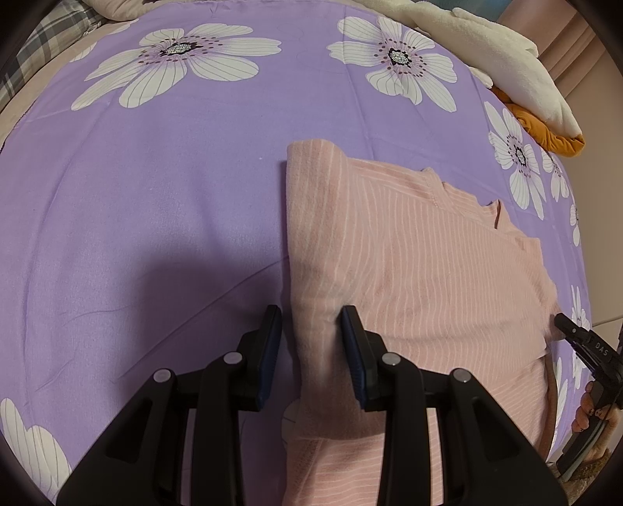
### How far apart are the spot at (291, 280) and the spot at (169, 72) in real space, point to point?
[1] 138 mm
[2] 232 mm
[2] 232 mm

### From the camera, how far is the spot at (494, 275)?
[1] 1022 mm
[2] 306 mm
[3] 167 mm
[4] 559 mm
[3] 167 mm

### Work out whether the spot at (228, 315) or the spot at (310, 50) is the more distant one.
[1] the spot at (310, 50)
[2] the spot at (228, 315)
[1] the spot at (310, 50)

